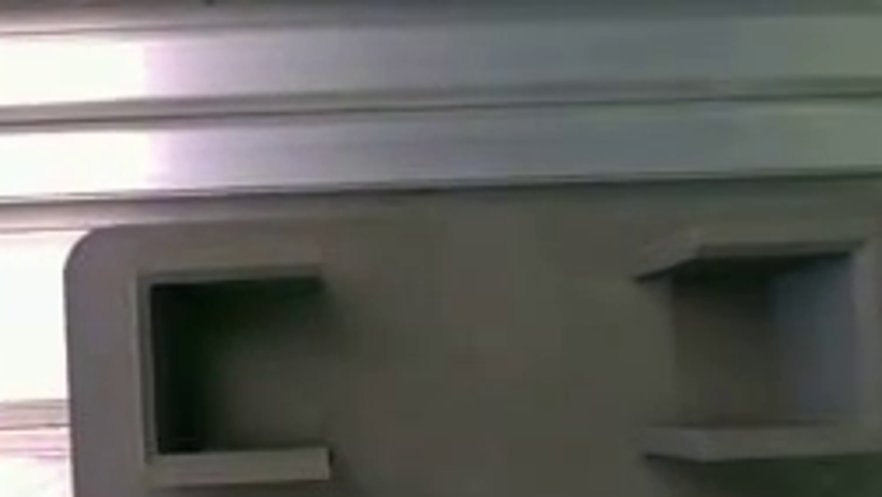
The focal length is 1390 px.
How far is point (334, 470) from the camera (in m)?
0.265
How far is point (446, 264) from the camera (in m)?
0.265
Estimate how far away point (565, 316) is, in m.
0.264
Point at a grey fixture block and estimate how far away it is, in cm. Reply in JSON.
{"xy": [778, 302], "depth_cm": 25.9}
